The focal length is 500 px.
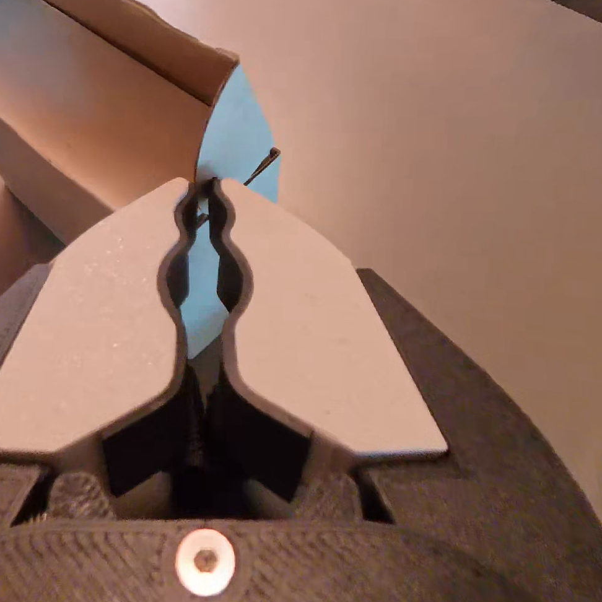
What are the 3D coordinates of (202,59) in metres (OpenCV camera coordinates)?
(-0.029, -0.072, 0.135)

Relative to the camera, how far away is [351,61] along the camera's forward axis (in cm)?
32.8

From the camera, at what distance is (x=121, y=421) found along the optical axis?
6.7 centimetres

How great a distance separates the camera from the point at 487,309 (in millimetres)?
267

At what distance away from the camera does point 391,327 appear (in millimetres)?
89

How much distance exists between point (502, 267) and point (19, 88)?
9.48 inches

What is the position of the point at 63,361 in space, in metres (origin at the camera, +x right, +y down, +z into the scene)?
(-0.037, 0.009, 0.073)

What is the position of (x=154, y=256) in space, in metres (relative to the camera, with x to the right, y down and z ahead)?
(-0.029, -0.009, 0.094)

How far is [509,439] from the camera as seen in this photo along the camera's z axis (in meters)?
0.077

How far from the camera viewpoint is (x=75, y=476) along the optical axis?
0.199 feet

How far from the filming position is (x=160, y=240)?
0.321 ft

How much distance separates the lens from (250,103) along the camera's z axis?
0.132 meters

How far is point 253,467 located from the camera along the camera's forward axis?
0.080m
